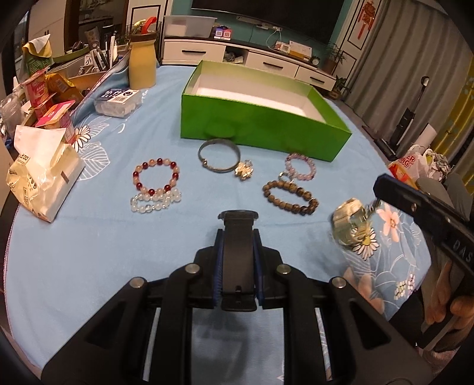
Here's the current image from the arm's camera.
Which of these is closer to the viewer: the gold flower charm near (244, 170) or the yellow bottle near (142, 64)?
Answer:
The gold flower charm.
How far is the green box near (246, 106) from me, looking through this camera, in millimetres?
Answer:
221 millimetres.
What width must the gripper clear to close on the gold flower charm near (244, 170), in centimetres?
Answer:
2.3 centimetres.
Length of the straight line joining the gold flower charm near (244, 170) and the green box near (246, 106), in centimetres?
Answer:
8.5 centimetres.
